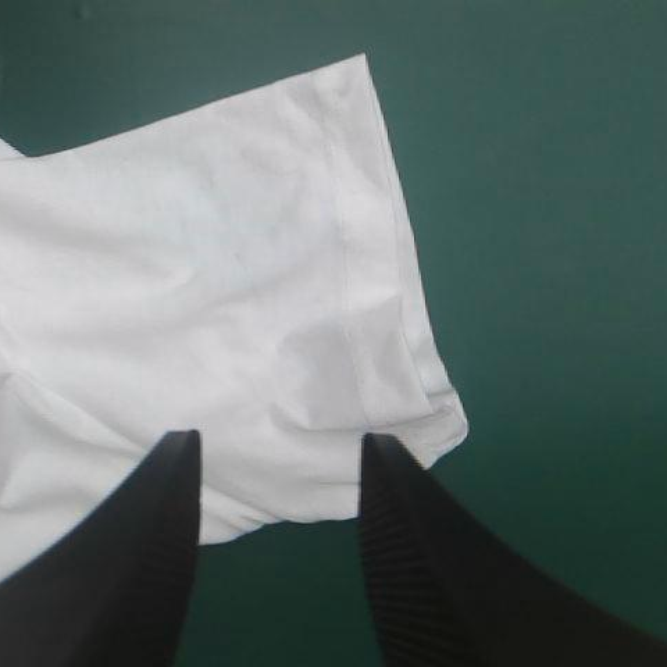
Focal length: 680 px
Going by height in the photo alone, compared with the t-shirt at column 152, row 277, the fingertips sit lower.
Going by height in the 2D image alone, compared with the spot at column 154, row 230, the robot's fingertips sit lower.
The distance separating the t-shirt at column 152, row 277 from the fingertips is 16.2 centimetres.
